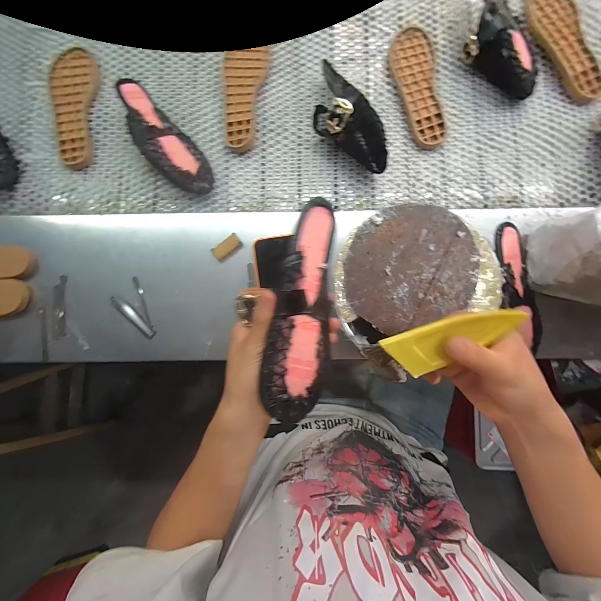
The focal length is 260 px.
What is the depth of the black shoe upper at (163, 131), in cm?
44.7
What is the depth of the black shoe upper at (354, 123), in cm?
44.0
